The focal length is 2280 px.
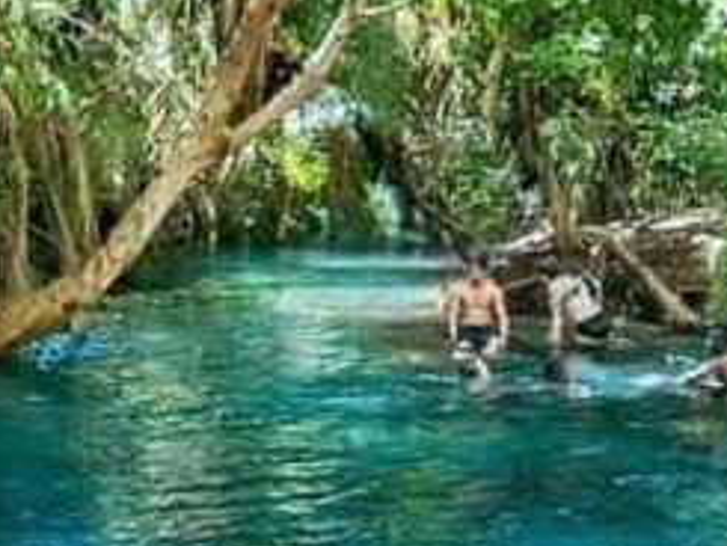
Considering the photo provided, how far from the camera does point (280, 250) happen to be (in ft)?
125

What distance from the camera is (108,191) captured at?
21.1 metres

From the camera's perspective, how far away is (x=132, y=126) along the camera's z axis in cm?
1968

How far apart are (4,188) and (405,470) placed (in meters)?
6.84

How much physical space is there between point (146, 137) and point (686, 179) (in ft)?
21.1

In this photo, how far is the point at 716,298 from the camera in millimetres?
21313

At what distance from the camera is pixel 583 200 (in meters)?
25.1

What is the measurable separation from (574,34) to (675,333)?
3.35 meters

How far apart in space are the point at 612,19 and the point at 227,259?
16907 millimetres

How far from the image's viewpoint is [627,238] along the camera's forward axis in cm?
2281

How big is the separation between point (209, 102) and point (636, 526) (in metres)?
4.78

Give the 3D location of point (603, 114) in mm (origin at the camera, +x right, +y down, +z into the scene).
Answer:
(2492, -1645, 23492)

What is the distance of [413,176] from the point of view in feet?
82.8

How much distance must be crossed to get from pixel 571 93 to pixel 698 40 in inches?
202

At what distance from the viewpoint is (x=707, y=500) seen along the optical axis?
12508mm

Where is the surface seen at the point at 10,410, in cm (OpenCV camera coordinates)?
(-244, 96, 1615)

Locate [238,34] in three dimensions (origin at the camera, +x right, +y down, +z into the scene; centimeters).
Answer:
(-81, -158, 1518)

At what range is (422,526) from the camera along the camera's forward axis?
38.4 ft
